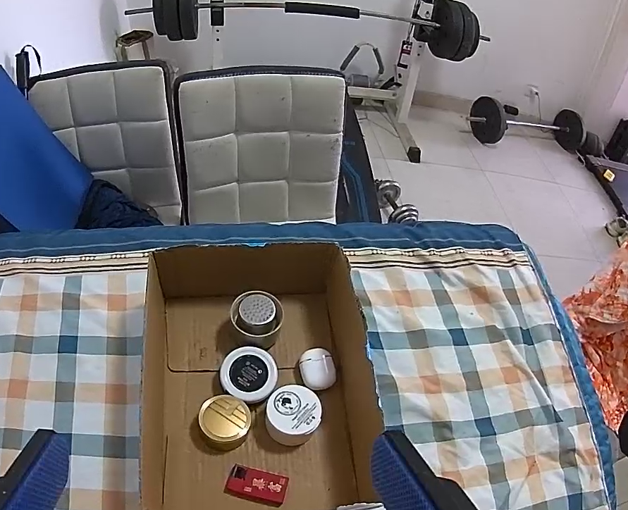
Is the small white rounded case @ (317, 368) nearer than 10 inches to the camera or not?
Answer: No.
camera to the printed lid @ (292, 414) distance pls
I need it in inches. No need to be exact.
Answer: 19
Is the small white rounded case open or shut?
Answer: looks shut
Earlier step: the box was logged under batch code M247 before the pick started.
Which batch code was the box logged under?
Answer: M247
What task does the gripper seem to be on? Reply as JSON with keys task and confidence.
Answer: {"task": "picking or placing small items in a cardboard box", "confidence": "medium"}
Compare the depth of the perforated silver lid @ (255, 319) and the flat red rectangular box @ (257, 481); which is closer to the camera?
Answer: flat red rectangular box
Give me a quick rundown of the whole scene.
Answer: An open cardboard box holding a few small containers and a red item sits on a table with a checked cloth, with gripper fingers at the bottom edge. Two padded light chairs are on the far side of the table. Behind them are barbells and other weights on a pale tiled floor.
